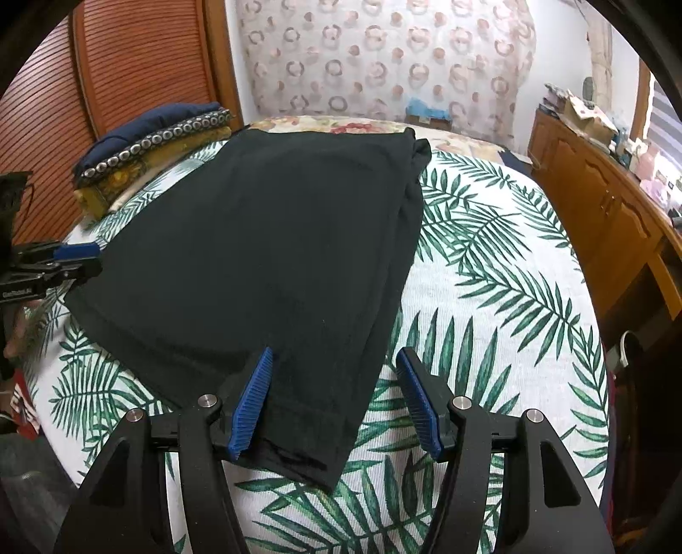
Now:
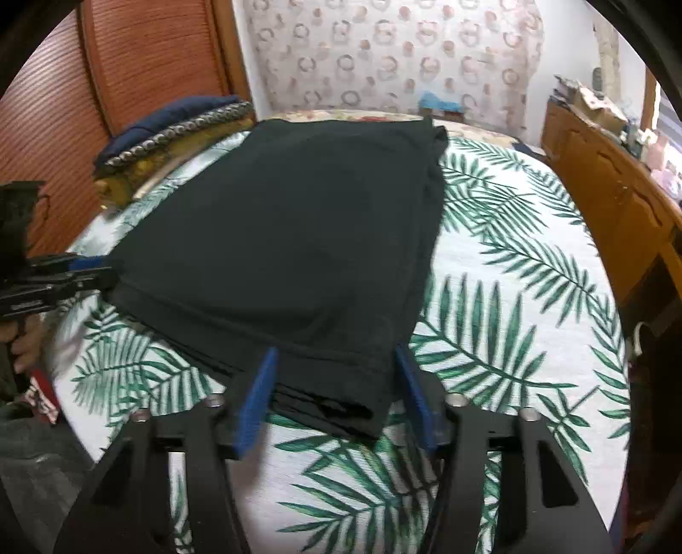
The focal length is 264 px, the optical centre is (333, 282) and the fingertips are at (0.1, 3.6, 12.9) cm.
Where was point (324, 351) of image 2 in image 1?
[278, 397]
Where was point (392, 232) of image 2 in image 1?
[358, 266]
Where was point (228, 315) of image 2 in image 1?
[187, 352]
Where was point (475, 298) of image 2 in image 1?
[445, 338]
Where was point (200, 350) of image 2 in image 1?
[161, 385]
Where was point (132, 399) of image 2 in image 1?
[104, 427]
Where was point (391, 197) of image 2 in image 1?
[361, 222]
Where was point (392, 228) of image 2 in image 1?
[358, 260]
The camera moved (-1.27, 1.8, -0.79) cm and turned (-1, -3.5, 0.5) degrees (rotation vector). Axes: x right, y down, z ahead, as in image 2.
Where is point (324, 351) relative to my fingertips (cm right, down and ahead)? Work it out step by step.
In image 1: (278, 397)
Lens distortion: too large to triangulate
Depth by eye: about 11.7 cm
Right of the camera = (x - centre x) * depth / focal length = (324 - 333) * 11.7 / 264 = -0.4 cm
Down from the camera = (y - centre y) * depth / focal length = (351 - 282) * 11.7 / 264 = 3.1 cm
From the fingertips = (right, down, depth) - fingertips = (-0.4, 3.1, 11.7) - (0.1, 3.6, 12.9) = (-0.5, -0.5, -1.2) cm
Is that point where the fingertips would close? yes
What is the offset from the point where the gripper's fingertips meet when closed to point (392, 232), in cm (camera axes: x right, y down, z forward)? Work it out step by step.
In image 1: (358, 266)
Lens distortion: small
Corrected for the turn = (358, 266) rotated by (1, 3.5, -0.5) degrees = (374, 261)
Disparity in y = 261 - 232 = 29 px
Pixels from centre = 261 - 282 = -21 px
Depth = (focal length * move down - pixels from centre * move ahead) / disparity = (264 * 1.8 - (-21) * (-0.79)) / 29 = (475.2 - 16.59) / 29 = 458.61 / 29 = 15.8 cm
Right of the camera = (x - centre x) * depth / focal length = (392 - 333) * 15.8 / 264 = 3.5 cm
Down from the camera = (y - centre y) * depth / focal length = (232 - 282) * 15.8 / 264 = -3.0 cm
From the fingertips = (right, down, depth) - fingertips = (3.5, -3.0, 15.8) - (0.1, 3.6, 12.9) = (3.4, -6.6, 2.9) cm
Is that point where the fingertips would close? no
